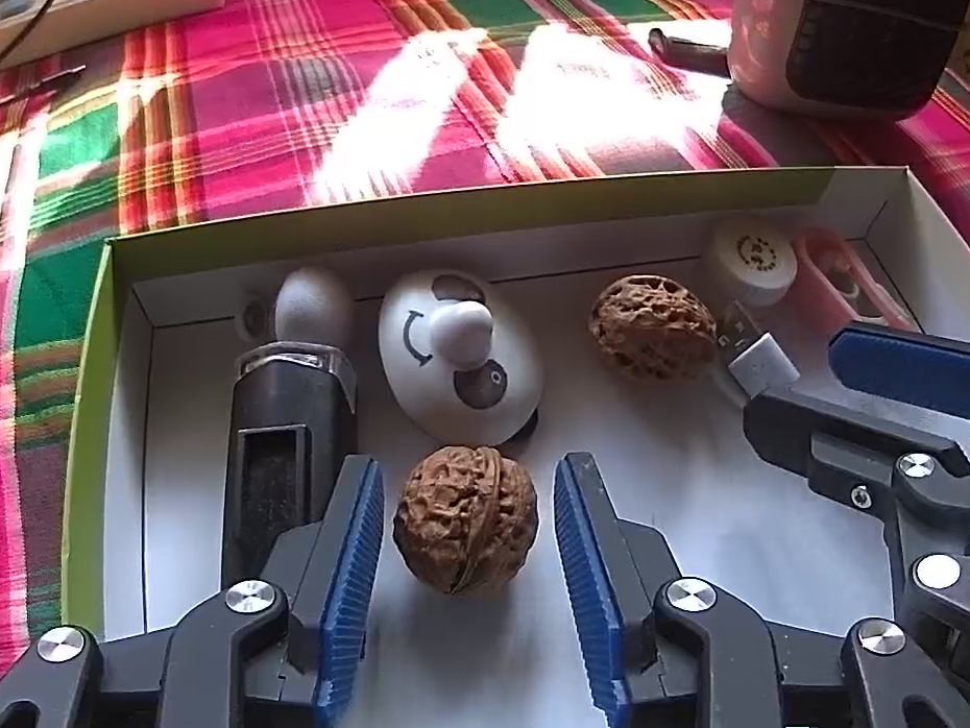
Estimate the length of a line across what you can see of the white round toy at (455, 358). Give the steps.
Real size ≈ 3.6 cm
Edge pixels: (382, 358), (538, 358)
Apparent size = 538 − 382 = 156 px
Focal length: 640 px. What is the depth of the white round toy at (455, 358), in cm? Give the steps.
Distance = focal length × real size / apparent size = 640 × 3.6 / 156 = 14.8 cm
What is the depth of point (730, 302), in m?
0.156
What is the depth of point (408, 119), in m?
0.223
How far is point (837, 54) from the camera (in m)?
0.213
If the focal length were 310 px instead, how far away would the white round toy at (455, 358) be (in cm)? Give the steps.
Distance = focal length × real size / apparent size = 310 × 3.6 / 156 = 7.2 cm
